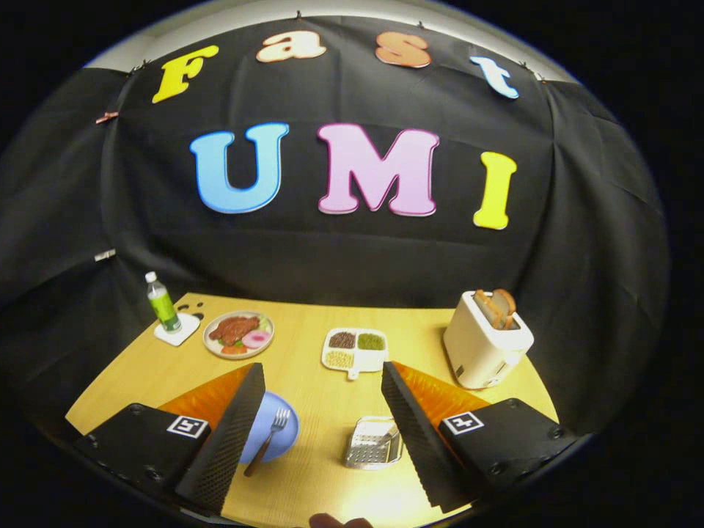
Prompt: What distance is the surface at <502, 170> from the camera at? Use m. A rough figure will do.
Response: The surface at <502, 170> sits about 0.65 meters away.

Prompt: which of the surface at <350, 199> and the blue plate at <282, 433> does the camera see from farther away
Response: It's the surface at <350, 199>.

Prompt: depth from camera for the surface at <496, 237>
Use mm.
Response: I'd say 746 millimeters.

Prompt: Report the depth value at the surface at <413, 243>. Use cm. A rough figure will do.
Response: Estimated at 75 centimeters.

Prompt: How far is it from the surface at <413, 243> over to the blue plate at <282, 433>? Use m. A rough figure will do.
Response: Looks like 0.68 meters.

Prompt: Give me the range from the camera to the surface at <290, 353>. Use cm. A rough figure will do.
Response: The camera is 56 centimeters from the surface at <290, 353>.

